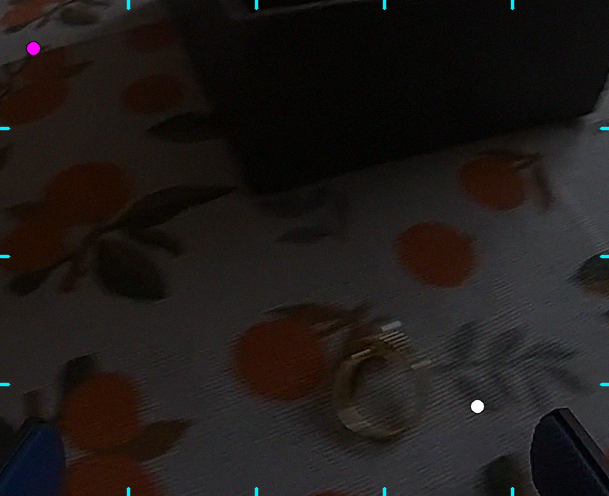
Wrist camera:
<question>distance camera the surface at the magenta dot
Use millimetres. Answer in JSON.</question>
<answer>{"result_mm": 205}</answer>
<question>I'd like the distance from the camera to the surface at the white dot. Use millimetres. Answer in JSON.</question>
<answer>{"result_mm": 124}</answer>
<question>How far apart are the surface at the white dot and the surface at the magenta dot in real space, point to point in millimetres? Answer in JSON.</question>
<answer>{"result_mm": 204}</answer>
